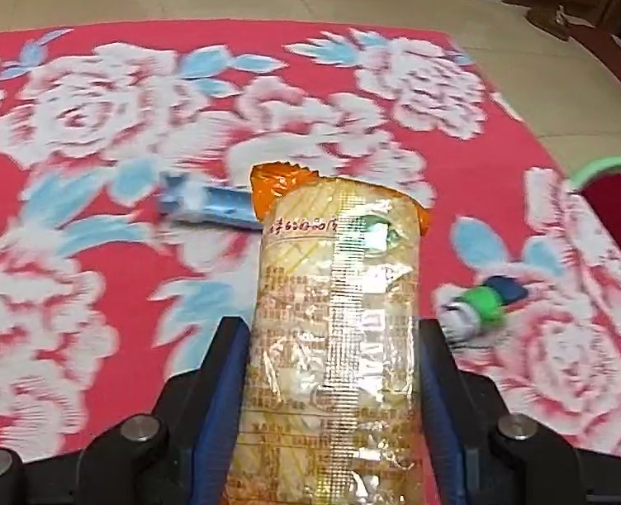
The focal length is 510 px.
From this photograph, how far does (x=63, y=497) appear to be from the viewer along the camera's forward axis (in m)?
0.069

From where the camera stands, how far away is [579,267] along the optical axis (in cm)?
27.2

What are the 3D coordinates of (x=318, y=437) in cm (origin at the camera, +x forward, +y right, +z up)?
(10.4, 0.1, -4.0)

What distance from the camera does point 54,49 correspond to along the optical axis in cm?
30.6

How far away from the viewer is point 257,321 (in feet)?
0.383

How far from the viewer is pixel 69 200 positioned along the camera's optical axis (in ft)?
0.756

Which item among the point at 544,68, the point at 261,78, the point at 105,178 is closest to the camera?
the point at 105,178

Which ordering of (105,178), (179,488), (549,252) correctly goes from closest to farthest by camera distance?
(179,488) → (105,178) → (549,252)

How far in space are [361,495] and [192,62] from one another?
0.299 meters

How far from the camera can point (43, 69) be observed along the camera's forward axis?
0.950 feet

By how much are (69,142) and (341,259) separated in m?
0.203

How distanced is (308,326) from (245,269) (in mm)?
119

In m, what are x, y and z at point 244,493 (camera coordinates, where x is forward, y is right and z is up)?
(0.103, -0.015, -0.053)

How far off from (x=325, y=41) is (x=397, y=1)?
1683mm

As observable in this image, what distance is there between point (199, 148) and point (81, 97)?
0.088 m

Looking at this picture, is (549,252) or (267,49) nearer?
(549,252)

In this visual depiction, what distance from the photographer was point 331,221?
125mm

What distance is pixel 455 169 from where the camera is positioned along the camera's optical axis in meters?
0.305

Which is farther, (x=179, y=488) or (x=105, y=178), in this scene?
(x=105, y=178)

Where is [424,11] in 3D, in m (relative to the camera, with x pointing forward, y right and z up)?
(1.800, 0.442, 0.938)

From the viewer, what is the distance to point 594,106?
163.4cm

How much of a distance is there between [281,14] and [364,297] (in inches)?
64.18

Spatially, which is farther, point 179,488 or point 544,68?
point 544,68
